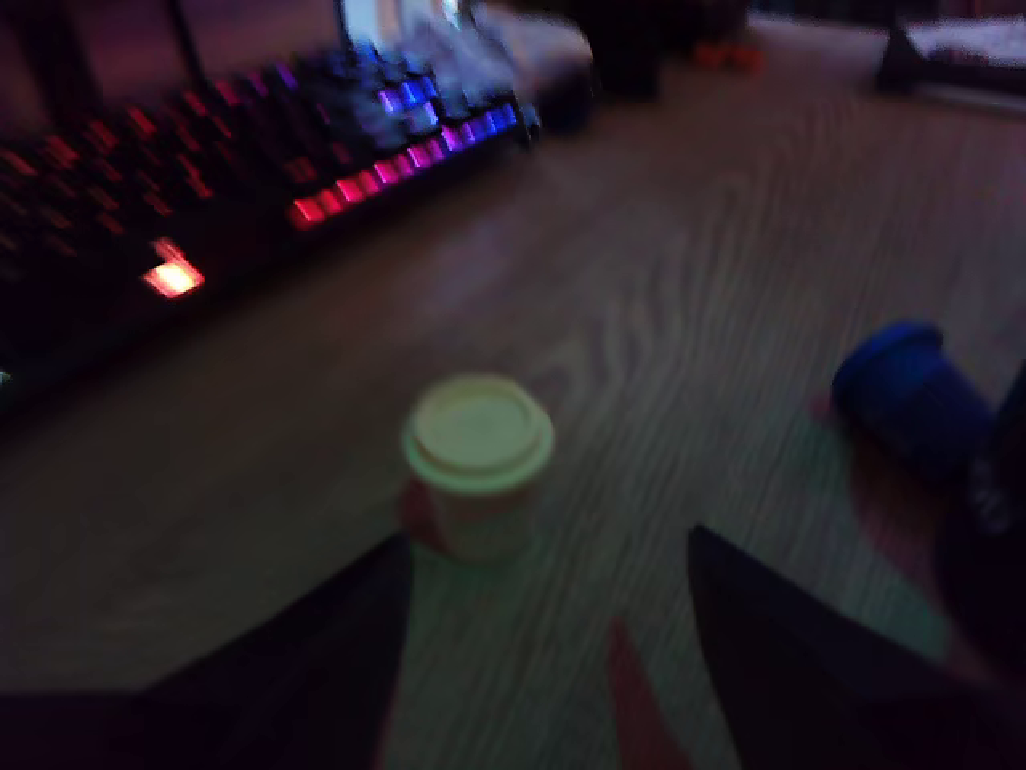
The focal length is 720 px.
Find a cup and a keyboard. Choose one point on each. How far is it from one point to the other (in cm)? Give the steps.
Cup: at (478, 440), depth ≈ 17.8 cm
Keyboard: at (140, 212), depth ≈ 28.1 cm
Gap across the image ≈ 15.8 cm
Depth gap = 28.1 - 17.8 = 10.3 cm
Distance = √(gap across the image² + depth gap²) = √(15.8² + 10.3²) = 18.9 cm
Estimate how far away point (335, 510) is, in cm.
20.9
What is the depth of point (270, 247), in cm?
29.2
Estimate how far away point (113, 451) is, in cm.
23.0
